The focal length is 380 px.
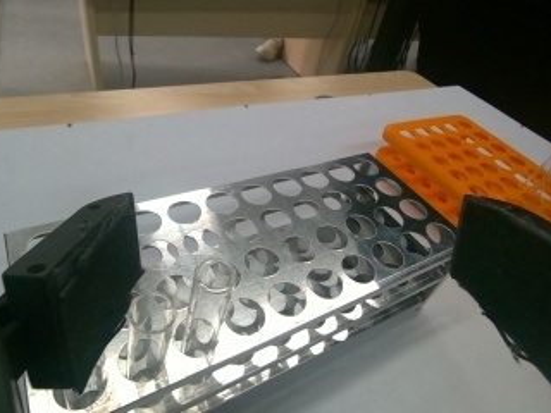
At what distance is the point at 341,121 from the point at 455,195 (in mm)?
190

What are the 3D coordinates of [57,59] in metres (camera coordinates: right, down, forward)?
(-1.140, -0.770, 1.884)

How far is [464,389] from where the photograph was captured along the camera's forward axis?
0.801 feet

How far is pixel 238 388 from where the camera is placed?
202 mm

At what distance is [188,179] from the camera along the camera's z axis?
0.339 metres

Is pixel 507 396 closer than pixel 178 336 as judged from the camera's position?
No

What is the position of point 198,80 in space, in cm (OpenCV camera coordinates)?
(-39.5, -64.9, 189.6)

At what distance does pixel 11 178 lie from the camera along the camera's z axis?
0.298 metres

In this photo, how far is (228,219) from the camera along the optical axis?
21.0 cm

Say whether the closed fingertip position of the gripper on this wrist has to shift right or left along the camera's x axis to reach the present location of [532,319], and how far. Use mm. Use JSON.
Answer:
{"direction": "right", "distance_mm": 45}

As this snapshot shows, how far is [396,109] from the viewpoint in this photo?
0.529 meters

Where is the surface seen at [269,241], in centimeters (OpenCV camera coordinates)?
(-0.4, 1.9, 20.4)

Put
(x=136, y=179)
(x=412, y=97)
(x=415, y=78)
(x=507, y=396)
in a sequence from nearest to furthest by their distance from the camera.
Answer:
(x=507, y=396)
(x=136, y=179)
(x=412, y=97)
(x=415, y=78)

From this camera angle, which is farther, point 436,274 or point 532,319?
point 436,274

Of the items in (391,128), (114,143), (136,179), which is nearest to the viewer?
(136,179)

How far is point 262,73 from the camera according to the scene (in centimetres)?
210.3

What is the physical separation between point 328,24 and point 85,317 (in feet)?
6.027

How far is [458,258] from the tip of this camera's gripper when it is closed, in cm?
4.6

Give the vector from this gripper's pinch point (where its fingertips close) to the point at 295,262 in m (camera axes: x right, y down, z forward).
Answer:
(0.006, 0.027, 0.085)

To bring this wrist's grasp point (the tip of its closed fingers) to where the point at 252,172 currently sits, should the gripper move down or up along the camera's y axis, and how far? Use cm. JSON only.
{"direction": "up", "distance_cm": 3.5}

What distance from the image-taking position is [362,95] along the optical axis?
0.586 m

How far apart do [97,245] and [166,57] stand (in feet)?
7.237

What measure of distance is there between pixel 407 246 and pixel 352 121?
288 millimetres

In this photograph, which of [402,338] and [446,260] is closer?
[446,260]

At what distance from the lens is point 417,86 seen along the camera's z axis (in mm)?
647

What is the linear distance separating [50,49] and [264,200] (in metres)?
2.270
